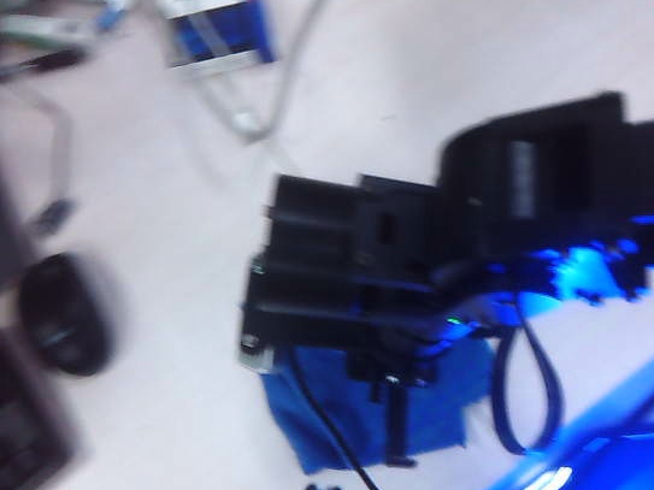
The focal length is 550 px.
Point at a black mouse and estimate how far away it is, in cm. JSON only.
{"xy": [65, 326], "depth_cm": 43.5}
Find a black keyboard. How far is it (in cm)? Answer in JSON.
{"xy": [24, 447], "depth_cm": 41.8}
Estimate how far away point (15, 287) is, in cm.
47.8
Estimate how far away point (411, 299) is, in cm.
21.9
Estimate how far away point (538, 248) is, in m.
0.164
